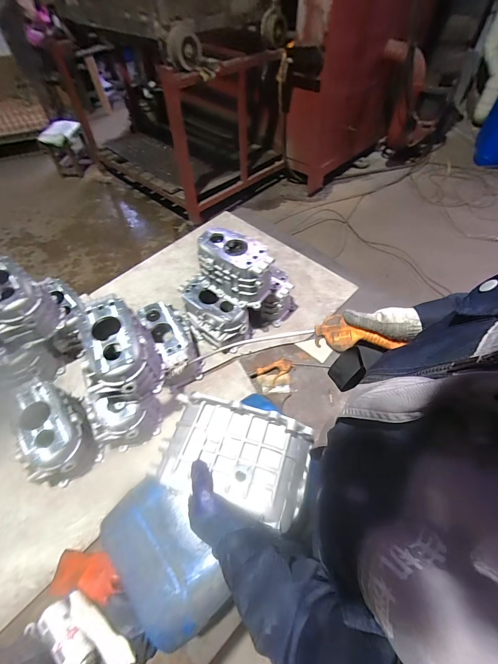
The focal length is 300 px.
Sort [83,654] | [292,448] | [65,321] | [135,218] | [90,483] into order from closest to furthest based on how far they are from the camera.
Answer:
[292,448] → [83,654] → [90,483] → [65,321] → [135,218]

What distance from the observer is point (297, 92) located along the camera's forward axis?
1821mm

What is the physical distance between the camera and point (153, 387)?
82.6 centimetres

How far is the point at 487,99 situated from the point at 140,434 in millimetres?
2863

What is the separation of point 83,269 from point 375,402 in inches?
91.50

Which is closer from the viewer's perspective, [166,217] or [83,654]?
[83,654]

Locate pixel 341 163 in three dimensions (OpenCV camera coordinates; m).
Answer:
(0.670, -1.219, 2.185)

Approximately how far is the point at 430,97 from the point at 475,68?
0.49 meters

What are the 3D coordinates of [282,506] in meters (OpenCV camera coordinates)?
(0.052, 0.270, 0.471)

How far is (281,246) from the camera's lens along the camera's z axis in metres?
1.37

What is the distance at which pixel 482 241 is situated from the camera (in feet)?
6.60

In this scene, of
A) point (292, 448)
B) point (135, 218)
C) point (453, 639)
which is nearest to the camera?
point (453, 639)

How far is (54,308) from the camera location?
3.302ft

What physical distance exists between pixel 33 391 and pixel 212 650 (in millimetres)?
751

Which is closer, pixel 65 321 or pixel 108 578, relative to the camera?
pixel 108 578

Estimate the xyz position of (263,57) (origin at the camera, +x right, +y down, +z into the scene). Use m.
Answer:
(0.075, -1.466, 1.609)

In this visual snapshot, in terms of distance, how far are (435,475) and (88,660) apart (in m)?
0.87

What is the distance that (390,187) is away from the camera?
2130mm

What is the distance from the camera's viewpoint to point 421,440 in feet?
0.62

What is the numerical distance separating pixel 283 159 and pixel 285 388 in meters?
2.02

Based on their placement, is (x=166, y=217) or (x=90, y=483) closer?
(x=90, y=483)

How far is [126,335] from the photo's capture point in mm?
762

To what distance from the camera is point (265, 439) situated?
517mm
